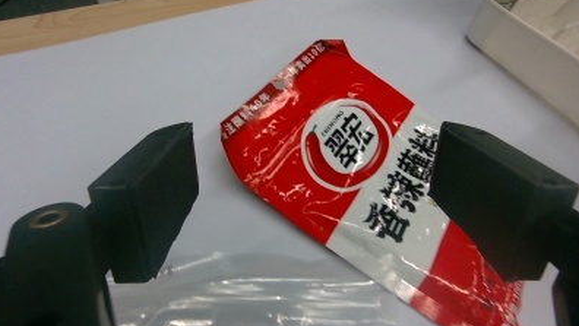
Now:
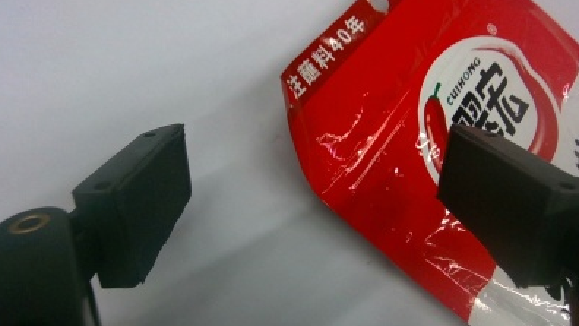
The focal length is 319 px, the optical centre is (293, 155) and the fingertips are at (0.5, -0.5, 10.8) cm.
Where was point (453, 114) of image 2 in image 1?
[325, 141]
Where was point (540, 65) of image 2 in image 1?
[383, 113]
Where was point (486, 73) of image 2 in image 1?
[347, 119]
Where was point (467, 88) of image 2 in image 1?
[335, 127]
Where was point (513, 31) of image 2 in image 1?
[365, 95]
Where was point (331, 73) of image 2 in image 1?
[249, 122]
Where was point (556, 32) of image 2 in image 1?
[394, 95]
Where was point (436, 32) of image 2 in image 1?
[314, 98]
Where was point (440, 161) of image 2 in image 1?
[314, 164]
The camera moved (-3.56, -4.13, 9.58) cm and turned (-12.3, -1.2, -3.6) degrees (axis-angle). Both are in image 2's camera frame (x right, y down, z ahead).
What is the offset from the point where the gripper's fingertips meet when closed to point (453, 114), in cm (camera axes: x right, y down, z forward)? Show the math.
Same point in image 1: (325, 141)
Lens distortion: small
Without the rotation = (325, 141) rotated by (12.3, 1.2, 3.6) degrees = (336, 73)
Shift in x = 336 − 453 = -117 px
Pixels from centre = 336 − 293 = 43 px
Depth = (focal length × move right − pixels from centre × move ahead) ÷ shift = (319 × (-3.56) − 43 × 9.58) ÷ (-117) = (-1135.64 − 411.94) ÷ (-117) = -1547.58 ÷ (-117) = 13.2 cm
Right of the camera = (x − centre x) × depth ÷ focal length = (453 − 293) × 13.2 ÷ 319 = 6.6 cm
Down from the camera = (y − centre y) × depth ÷ focal length = (114 − 155) × 13.2 ÷ 319 = -1.7 cm
Offset = (right, down, depth) − fingertips = (6.6, -1.7, 13.2) − (0.5, -0.5, 10.8) = (6.1, -1.2, 2.4) cm
Between the fingers? no
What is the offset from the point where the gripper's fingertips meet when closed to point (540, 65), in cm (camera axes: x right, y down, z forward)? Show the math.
Same point in image 1: (383, 113)
Lens distortion: small
Without the rotation = (383, 113) rotated by (12.3, 1.2, 3.6) degrees = (400, 46)
Shift in x = 400 − 540 = -140 px
Pixels from centre = 400 − 293 = 107 px
Depth = (focal length × move right − pixels from centre × move ahead) ÷ shift = (319 × (-3.56) − 107 × 9.58) ÷ (-140) = (-1135.64 − 1025.06) ÷ (-140) = -2160.7 ÷ (-140) = 15.4 cm
Right of the camera = (x − centre x) × depth ÷ focal length = (540 − 293) × 15.4 ÷ 319 = 11.9 cm
Down from the camera = (y − centre y) × depth ÷ focal length = (65 − 155) × 15.4 ÷ 319 = -4.3 cm
Offset = (right, down, depth) − fingertips = (11.9, -4.3, 15.4) − (0.5, -0.5, 10.8) = (11.4, -3.8, 4.6) cm
Between the fingers? no
